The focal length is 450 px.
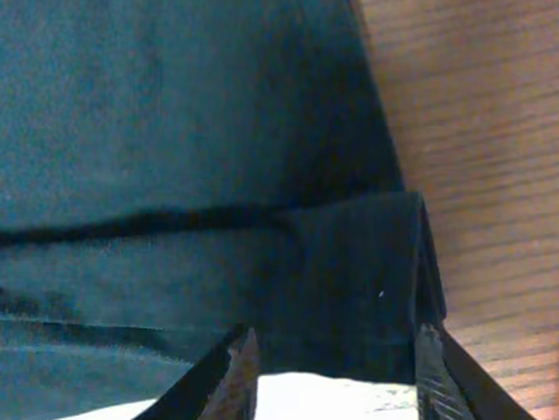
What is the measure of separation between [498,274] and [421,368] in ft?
0.158

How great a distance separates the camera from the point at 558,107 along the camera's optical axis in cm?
11.1

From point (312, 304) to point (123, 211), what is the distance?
6.0cm

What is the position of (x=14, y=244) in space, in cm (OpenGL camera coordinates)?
(-7.6, -1.0, -13.9)

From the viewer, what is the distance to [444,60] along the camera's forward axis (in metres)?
0.115

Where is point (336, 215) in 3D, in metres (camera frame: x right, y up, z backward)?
(0.016, -0.001, -0.120)

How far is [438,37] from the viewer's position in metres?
0.115

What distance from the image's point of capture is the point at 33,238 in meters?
0.138

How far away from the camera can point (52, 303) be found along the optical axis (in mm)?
138

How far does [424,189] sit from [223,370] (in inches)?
2.88

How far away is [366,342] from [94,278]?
3.13 inches

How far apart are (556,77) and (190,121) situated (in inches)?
4.02

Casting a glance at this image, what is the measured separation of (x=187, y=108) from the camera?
0.418 ft

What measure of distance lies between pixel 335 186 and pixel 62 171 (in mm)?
77

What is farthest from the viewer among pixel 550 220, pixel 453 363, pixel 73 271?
pixel 73 271

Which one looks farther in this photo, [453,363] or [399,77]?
[399,77]

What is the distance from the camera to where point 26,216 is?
0.137 m

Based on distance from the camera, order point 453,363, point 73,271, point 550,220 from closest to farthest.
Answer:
point 453,363, point 550,220, point 73,271

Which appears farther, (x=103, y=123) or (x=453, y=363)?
(x=103, y=123)

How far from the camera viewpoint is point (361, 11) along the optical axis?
0.117 m

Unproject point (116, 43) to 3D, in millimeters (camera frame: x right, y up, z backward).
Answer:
(-45, 47, -129)

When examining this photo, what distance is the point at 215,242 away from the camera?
0.129 m
